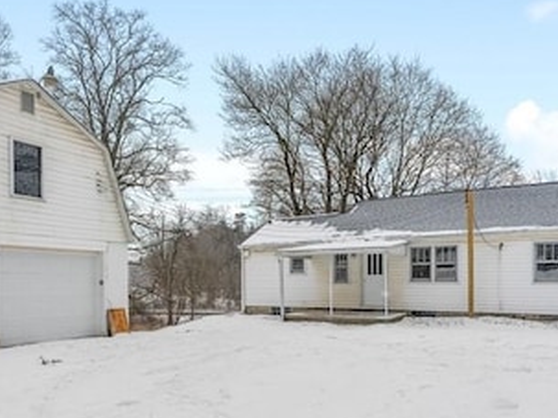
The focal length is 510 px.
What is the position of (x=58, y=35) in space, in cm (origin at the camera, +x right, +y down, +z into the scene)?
(-985, -755, 2294)

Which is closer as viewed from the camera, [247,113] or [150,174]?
[150,174]

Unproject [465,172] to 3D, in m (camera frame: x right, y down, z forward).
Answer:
(9.65, -1.76, 28.28)

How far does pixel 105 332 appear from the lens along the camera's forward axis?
12.1 m

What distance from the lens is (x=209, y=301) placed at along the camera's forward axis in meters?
28.2

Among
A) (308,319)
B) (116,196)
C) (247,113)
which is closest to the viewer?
(116,196)

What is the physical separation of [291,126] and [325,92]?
225 cm

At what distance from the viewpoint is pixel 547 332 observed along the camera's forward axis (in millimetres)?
12369

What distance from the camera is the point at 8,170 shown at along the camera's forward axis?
10483mm

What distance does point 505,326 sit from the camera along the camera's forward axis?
1360 cm

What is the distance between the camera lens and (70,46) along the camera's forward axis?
23.0 meters

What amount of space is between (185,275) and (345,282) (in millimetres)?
9563

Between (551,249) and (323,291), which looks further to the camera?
(323,291)

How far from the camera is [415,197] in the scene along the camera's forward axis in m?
19.6

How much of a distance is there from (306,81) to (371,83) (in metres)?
3.19

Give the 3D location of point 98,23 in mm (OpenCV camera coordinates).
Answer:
(-8034, -8069, 23082)

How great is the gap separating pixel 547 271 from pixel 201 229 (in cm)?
1961

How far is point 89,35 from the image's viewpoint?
75.7 feet

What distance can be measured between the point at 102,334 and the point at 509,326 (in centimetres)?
1054

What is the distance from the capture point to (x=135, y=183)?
2205cm

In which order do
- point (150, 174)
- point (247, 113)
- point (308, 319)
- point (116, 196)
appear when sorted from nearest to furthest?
point (116, 196), point (308, 319), point (150, 174), point (247, 113)

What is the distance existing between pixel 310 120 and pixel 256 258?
1040 centimetres

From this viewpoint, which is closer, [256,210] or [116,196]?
[116,196]
